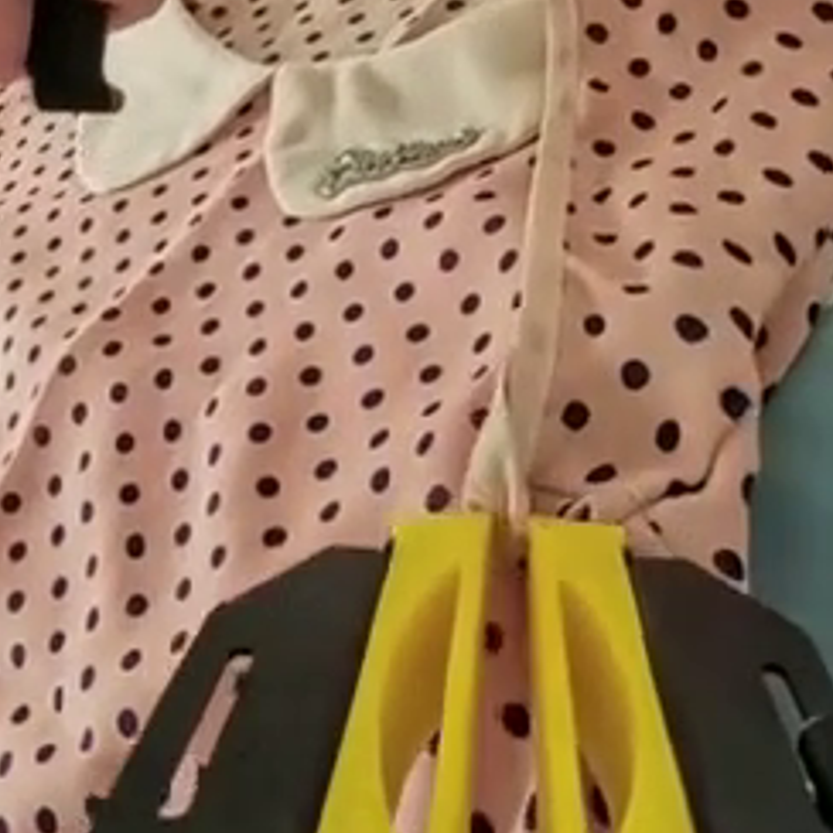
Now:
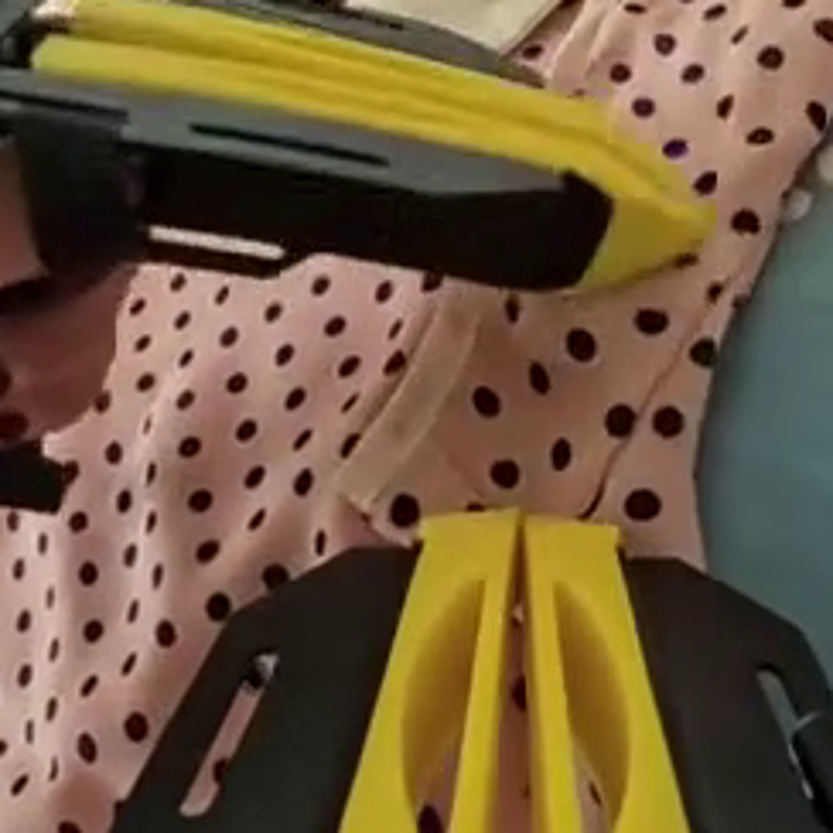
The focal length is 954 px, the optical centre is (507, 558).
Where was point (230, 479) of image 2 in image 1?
[301, 469]
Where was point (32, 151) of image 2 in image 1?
moved
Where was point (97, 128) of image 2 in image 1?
moved
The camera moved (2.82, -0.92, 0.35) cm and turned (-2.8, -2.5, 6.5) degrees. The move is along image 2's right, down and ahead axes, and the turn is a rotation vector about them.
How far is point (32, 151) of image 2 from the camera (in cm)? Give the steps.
Match in image 1: it moved, so can't triangulate
Depth by eye ≈ 12.1 cm
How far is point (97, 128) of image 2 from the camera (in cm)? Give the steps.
Match in image 1: it moved, so can't triangulate
Depth by eye ≈ 12.2 cm
